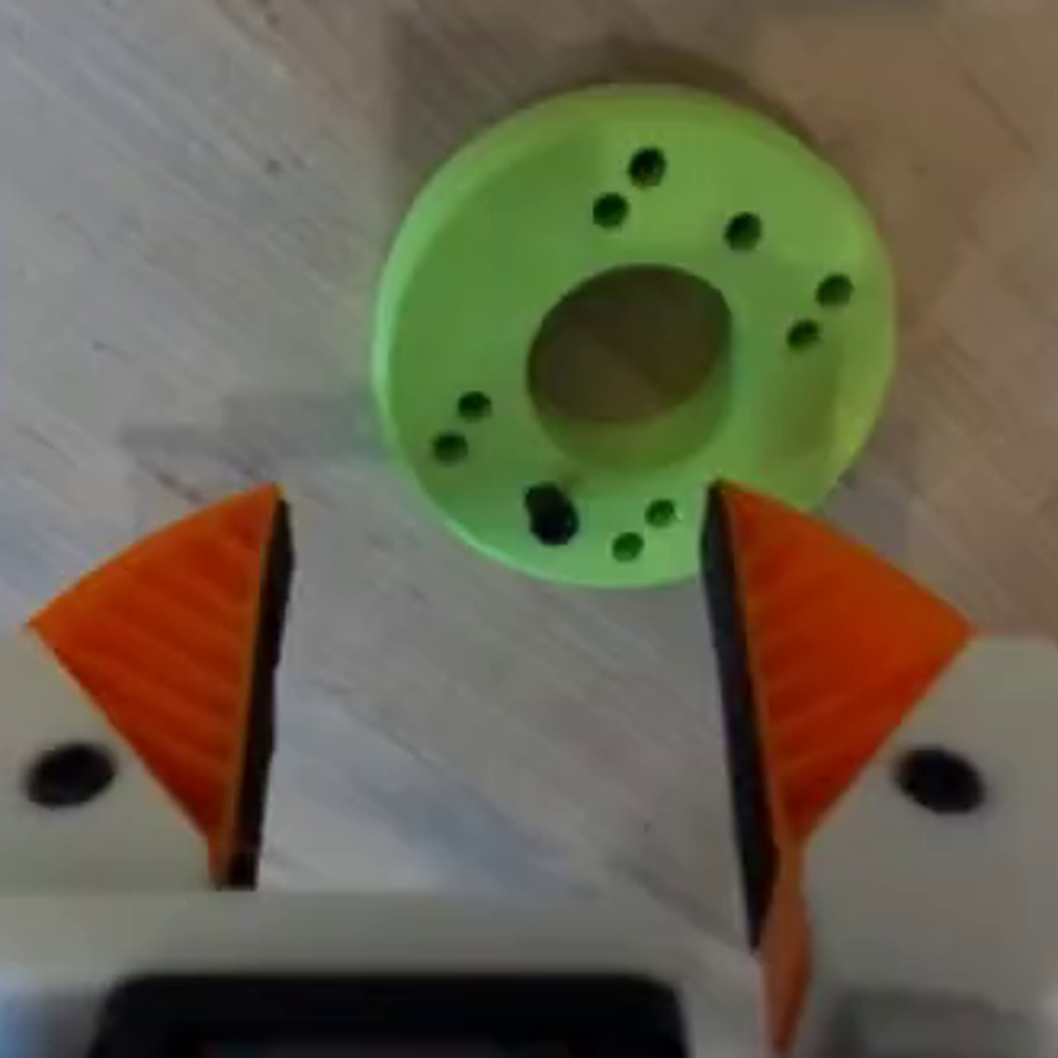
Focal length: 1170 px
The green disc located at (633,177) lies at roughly 18 centimetres from the camera.
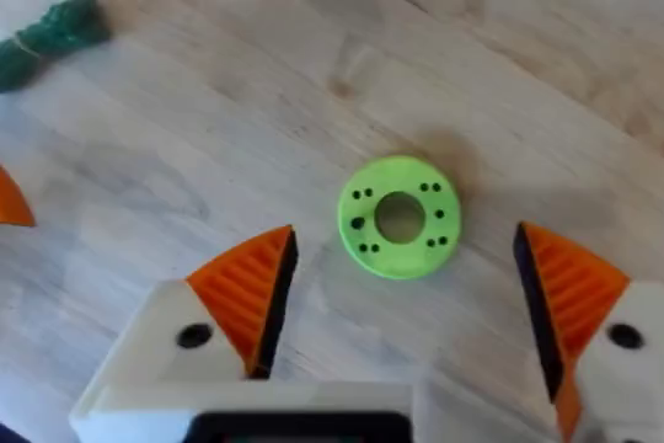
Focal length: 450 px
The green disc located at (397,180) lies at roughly 32 centimetres from the camera.
